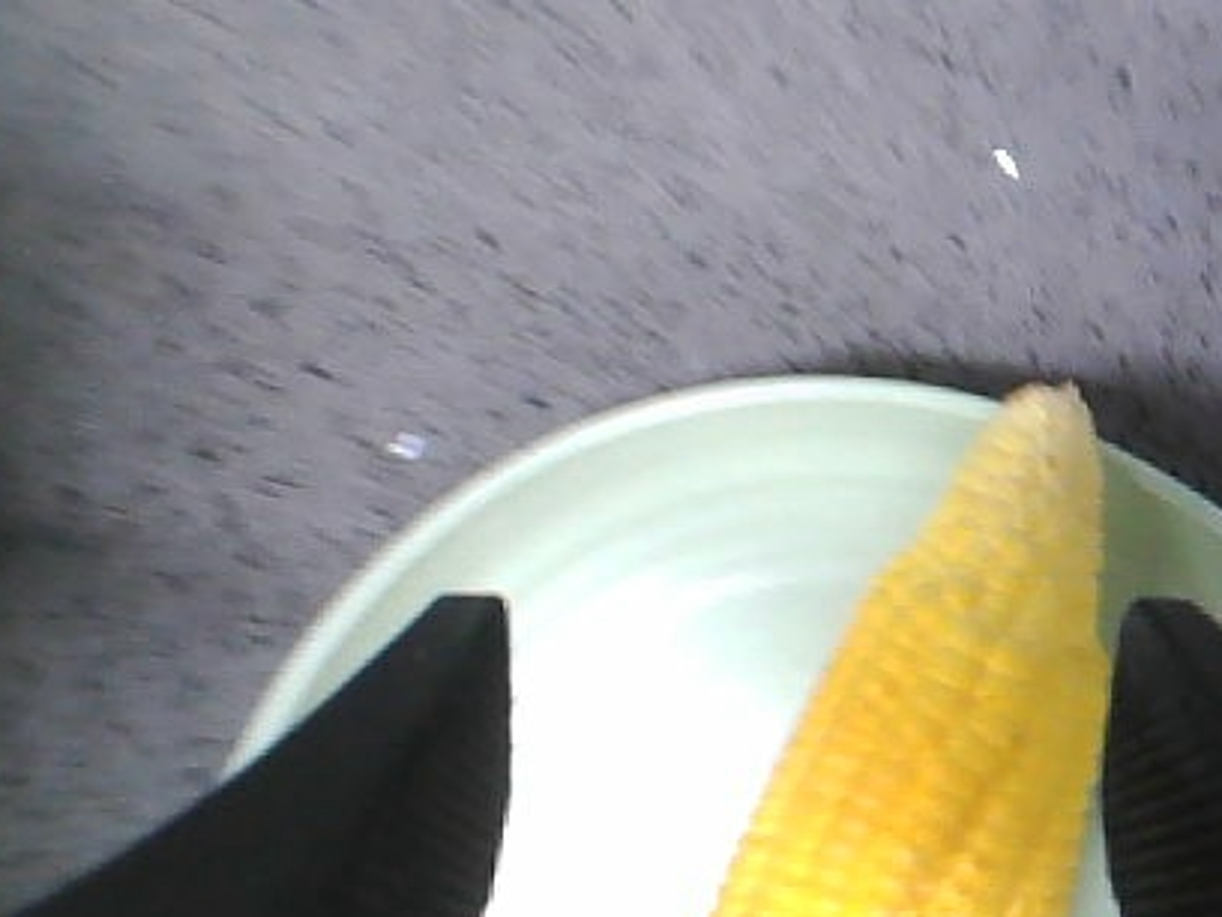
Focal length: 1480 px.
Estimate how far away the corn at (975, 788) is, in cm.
20.4
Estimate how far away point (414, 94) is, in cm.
28.5
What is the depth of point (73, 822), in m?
0.267
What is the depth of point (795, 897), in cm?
19.9
